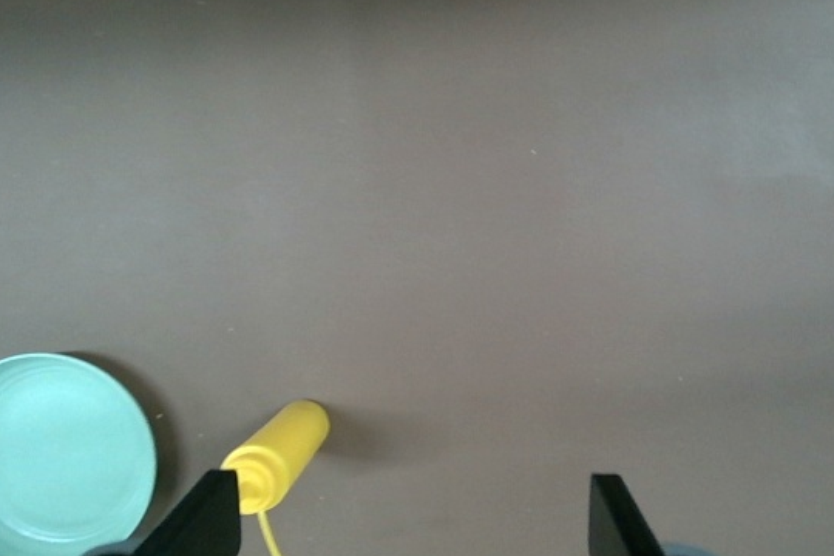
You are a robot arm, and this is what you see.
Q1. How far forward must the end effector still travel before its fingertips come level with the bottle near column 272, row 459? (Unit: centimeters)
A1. 24.1 cm

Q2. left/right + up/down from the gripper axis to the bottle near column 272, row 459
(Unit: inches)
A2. 4.6 in to the left, 3.9 in down

